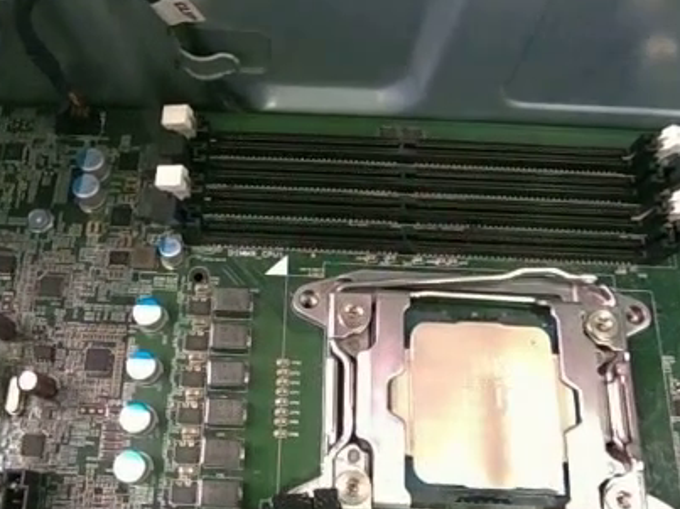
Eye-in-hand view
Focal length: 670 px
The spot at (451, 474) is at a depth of 17.2 cm.
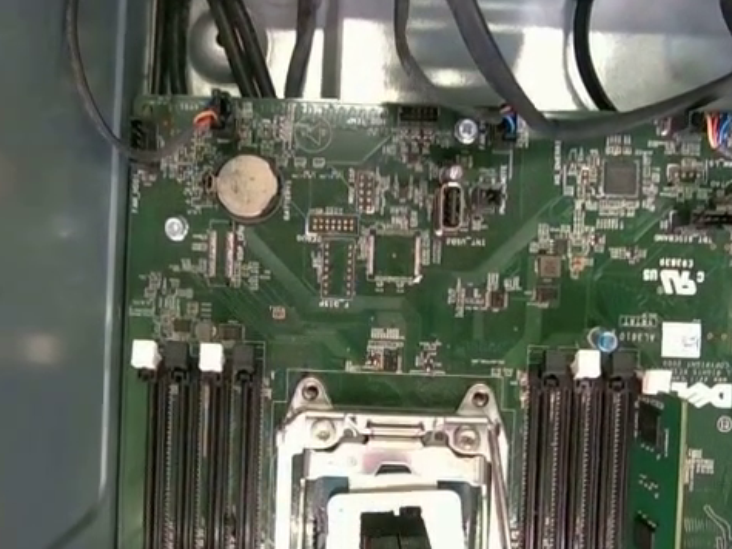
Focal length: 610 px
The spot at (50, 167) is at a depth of 15.7 cm.
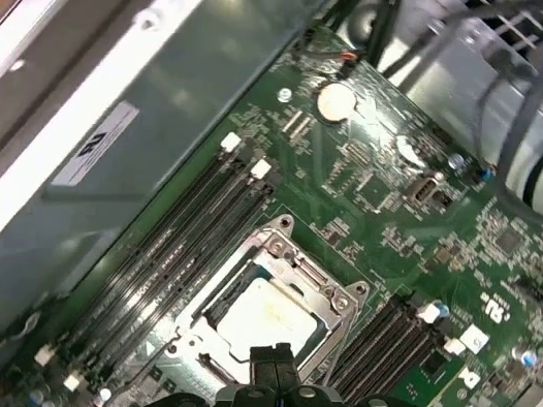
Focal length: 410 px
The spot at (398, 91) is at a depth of 22.8 cm.
